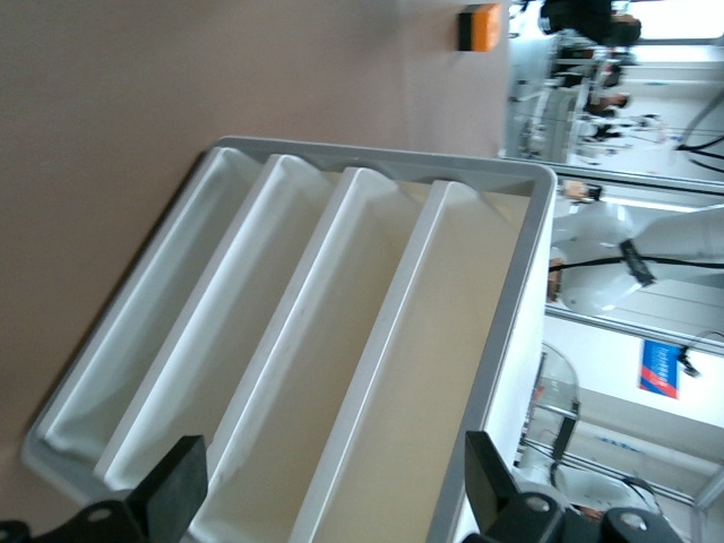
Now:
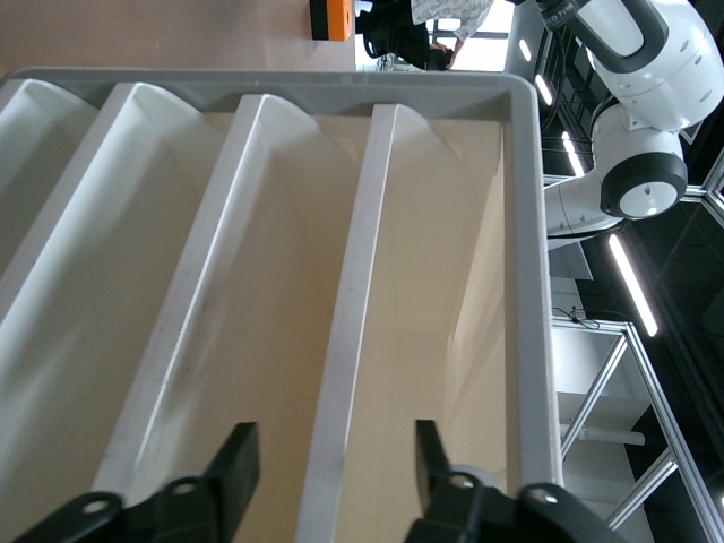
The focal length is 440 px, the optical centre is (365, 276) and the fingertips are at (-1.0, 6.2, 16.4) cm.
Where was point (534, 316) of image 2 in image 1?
[493, 359]
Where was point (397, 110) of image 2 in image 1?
[449, 186]
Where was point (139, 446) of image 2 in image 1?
[252, 390]
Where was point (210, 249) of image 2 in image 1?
[307, 278]
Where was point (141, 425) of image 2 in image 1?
[255, 379]
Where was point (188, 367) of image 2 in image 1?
[285, 349]
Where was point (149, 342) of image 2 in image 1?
[265, 332]
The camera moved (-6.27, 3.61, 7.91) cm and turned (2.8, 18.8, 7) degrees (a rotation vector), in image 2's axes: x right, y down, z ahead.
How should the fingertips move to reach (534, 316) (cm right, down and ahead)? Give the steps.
Match in image 1: (493, 359)
Lens distortion: small
Corrected for the turn = (493, 359) rotated by (-2.8, -18.8, -7) degrees = (356, 371)
Parallax in x = 356 - 534 = -178 px
Pixels from centre = 356 - 365 = -9 px
Depth = (focal length * move right - pixels from centre * move ahead) / parallax = (440 * (-6.27) - (-9) * 7.91) / (-178) = (-2758.8 - (-71.19)) / (-178) = -2687.61 / (-178) = 15.1 cm
Right of the camera = (x - centre x) * depth / focal length = (534 - 365) * 15.1 / 440 = 5.8 cm
Down from the camera = (y - centre y) * depth / focal length = (316 - 276) * 15.1 / 440 = 1.4 cm
From the fingertips = (right, down, depth) - fingertips = (5.8, 1.4, 15.1) - (-1.0, 6.2, 16.4) = (6.8, -4.8, -1.3) cm
Between the fingers? no
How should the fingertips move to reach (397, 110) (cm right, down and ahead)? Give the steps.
Match in image 1: (449, 186)
Lens distortion: small
Corrected for the turn = (449, 186) rotated by (-2.8, -18.8, -7) degrees = (293, 208)
Parallax in x = 293 - 397 = -104 px
Pixels from centre = 293 - 365 = -72 px
Depth = (focal length * move right - pixels from centre * move ahead) / parallax = (440 * (-6.27) - (-72) * 7.91) / (-104) = (-2758.8 - (-569.52)) / (-104) = -2189.28 / (-104) = 21.1 cm
Right of the camera = (x - centre x) * depth / focal length = (397 - 365) * 21.1 / 440 = 1.5 cm
Down from the camera = (y - centre y) * depth / focal length = (110 - 276) * 21.1 / 440 = -8.0 cm
From the fingertips = (right, down, depth) - fingertips = (1.5, -8.0, 21.1) - (-1.0, 6.2, 16.4) = (2.5, -14.2, 4.7) cm
Between the fingers? no
